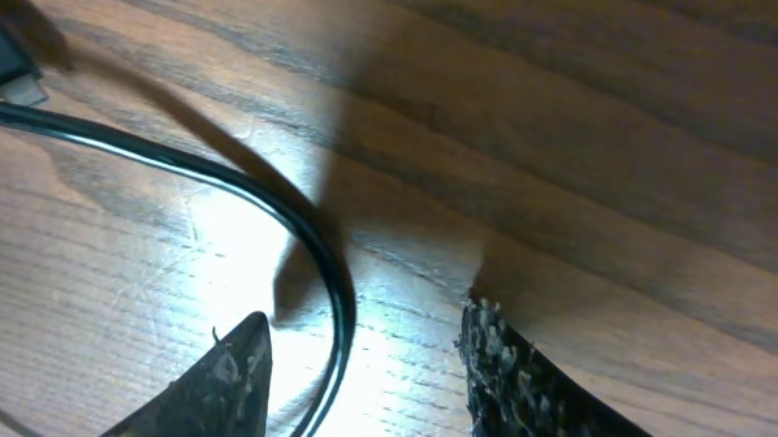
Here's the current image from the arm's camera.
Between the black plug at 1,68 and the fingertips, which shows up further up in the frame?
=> The black plug at 1,68 is further up in the frame.
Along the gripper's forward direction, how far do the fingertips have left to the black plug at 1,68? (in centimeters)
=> Around 1.4 cm forward.
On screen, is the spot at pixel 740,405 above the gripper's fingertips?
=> No.
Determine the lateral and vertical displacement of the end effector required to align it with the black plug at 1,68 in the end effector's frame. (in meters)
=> Move the gripper 0.071 m left and 0.061 m up.
